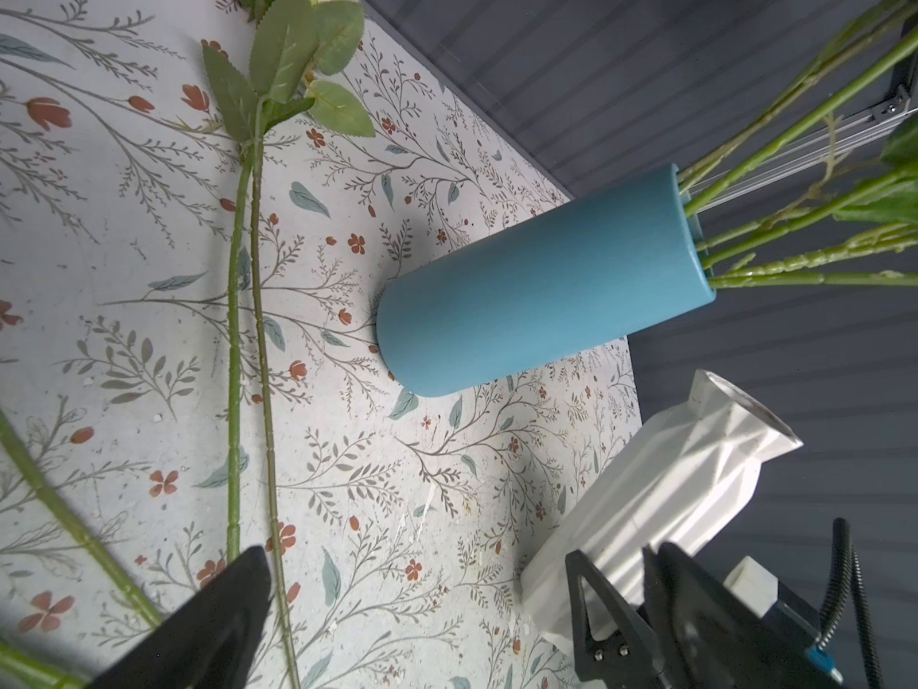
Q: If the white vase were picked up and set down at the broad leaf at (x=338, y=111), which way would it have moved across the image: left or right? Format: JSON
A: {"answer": "left"}
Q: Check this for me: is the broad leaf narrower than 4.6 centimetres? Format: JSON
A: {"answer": true}
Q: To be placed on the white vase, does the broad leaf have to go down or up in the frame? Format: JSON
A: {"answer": "down"}
